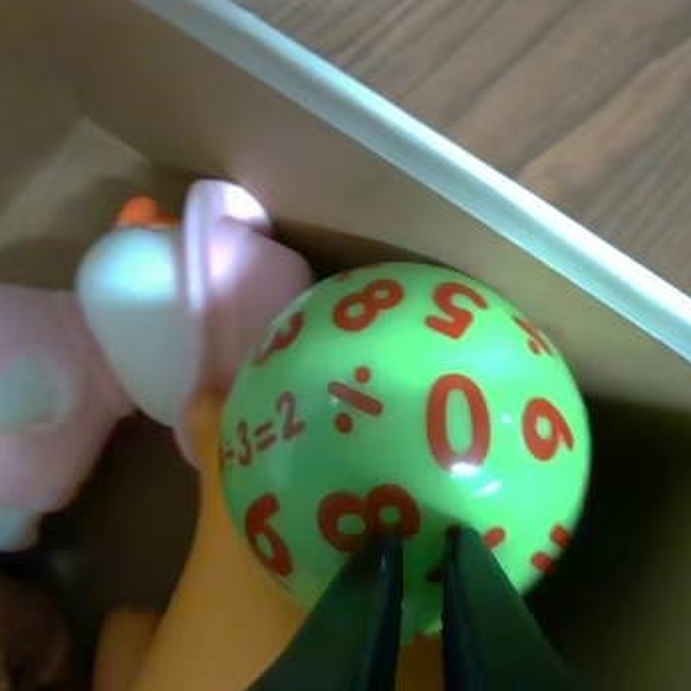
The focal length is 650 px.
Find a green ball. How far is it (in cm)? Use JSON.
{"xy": [404, 421], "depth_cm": 8.8}
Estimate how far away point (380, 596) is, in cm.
7.5
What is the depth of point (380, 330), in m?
0.09
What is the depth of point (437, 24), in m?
0.21
